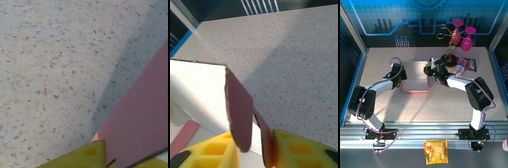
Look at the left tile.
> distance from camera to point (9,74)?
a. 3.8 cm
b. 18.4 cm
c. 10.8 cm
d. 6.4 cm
b
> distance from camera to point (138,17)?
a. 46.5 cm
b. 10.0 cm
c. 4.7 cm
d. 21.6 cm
d
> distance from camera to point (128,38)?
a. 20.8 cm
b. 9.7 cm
a
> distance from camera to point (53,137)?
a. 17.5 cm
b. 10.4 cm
a
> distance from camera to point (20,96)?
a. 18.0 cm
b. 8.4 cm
a
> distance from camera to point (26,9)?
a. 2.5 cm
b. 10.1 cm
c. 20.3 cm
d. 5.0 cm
c
